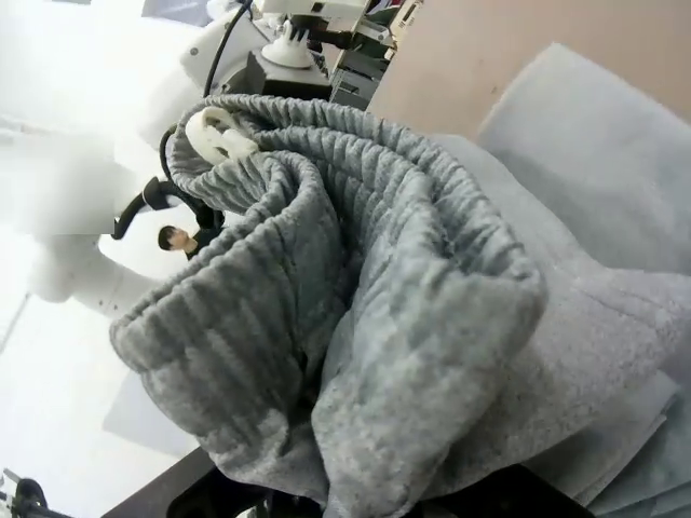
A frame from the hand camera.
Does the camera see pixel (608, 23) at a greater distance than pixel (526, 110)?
no

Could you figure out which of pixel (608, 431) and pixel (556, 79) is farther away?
pixel (556, 79)

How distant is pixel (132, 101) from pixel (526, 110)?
about 390.2 centimeters

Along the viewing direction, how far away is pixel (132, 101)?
about 312.7 centimeters

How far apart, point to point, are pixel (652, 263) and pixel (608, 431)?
about 8.7 centimeters

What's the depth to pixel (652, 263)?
about 15.7 centimeters

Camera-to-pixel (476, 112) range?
about 35.3 centimeters

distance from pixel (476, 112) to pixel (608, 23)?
about 16.9 centimeters

